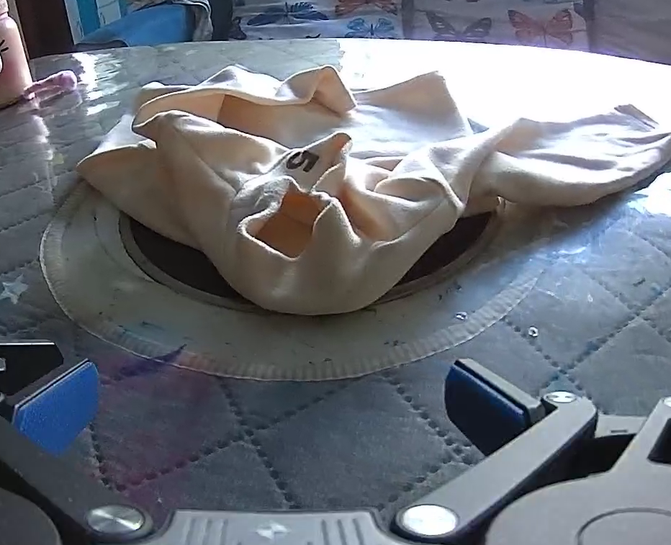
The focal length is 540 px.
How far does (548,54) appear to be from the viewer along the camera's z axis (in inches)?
22.32

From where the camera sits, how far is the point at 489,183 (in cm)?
27.9

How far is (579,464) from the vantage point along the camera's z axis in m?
0.084

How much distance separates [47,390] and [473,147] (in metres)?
0.251

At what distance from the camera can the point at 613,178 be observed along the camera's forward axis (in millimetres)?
310

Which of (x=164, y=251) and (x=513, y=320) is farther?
(x=164, y=251)

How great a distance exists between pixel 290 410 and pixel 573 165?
0.242 meters

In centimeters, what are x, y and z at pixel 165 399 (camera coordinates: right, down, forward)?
(-6.8, 5.2, 20.7)

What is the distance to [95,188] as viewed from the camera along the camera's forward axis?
333 millimetres

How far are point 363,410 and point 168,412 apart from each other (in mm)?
76

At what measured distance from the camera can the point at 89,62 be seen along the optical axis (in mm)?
658

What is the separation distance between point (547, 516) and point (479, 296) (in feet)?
0.651

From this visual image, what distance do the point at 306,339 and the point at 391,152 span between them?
0.176 m

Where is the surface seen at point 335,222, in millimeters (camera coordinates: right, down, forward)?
(0, -21, 223)

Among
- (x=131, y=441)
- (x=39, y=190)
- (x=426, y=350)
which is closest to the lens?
(x=131, y=441)

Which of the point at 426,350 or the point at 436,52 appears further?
the point at 436,52

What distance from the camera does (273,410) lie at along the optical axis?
20.3cm

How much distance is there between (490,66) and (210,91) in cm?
33.5

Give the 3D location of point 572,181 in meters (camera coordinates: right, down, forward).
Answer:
(0.141, -0.051, 0.292)

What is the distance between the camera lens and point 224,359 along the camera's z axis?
224 mm

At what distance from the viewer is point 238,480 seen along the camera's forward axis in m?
0.179

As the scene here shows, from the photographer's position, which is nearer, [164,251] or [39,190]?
[164,251]

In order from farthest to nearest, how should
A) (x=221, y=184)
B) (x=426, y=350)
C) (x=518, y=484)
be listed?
1. (x=221, y=184)
2. (x=426, y=350)
3. (x=518, y=484)
